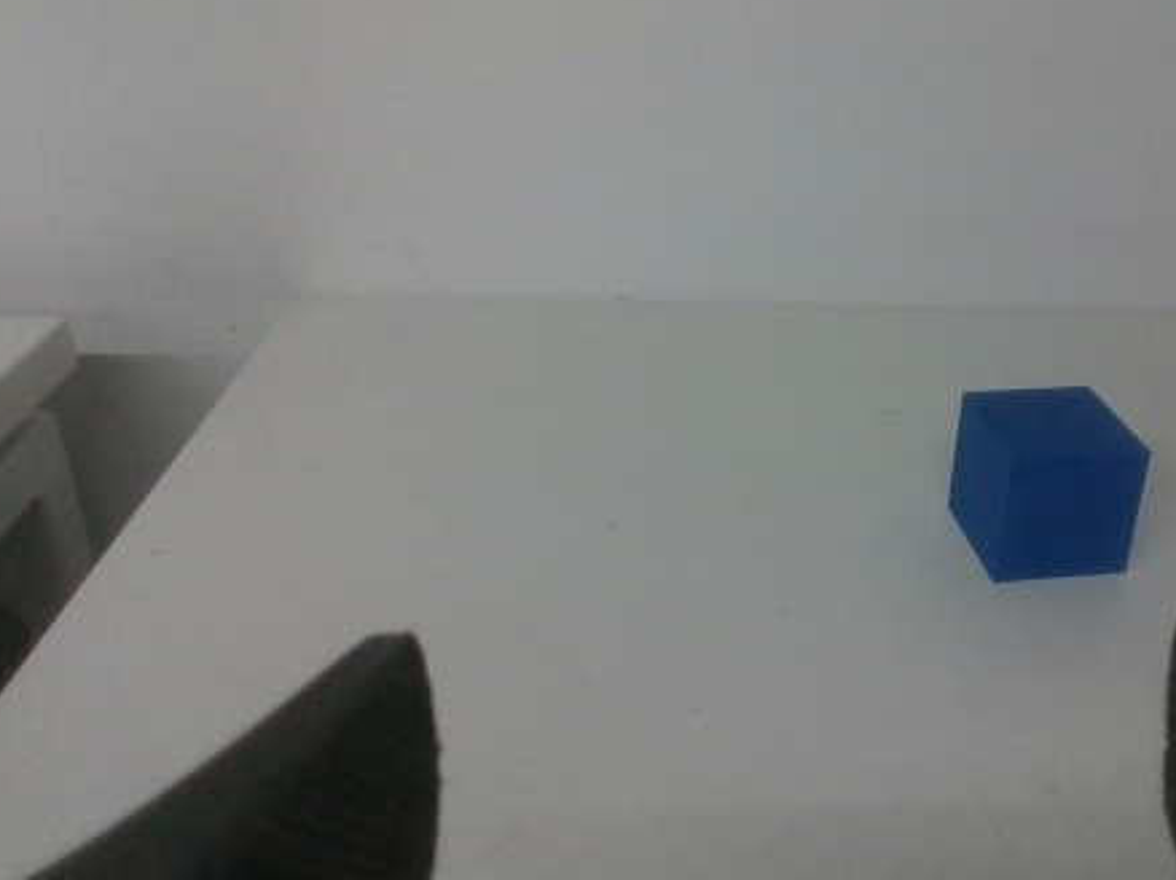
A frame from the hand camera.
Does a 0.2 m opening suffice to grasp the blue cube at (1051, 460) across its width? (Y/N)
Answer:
Y.
